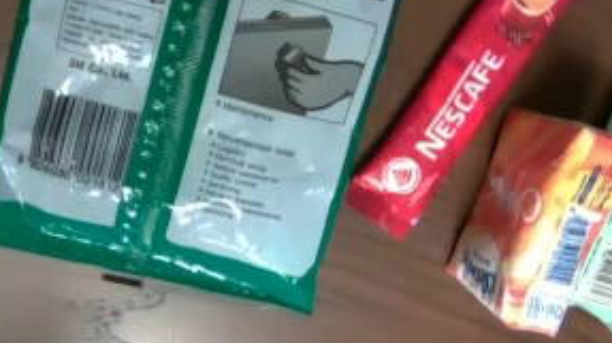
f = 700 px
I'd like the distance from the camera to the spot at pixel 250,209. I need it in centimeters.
26.2
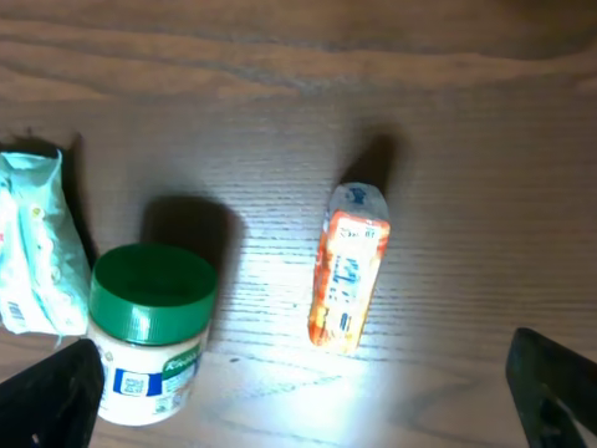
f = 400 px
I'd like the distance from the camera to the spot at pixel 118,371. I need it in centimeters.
20.5
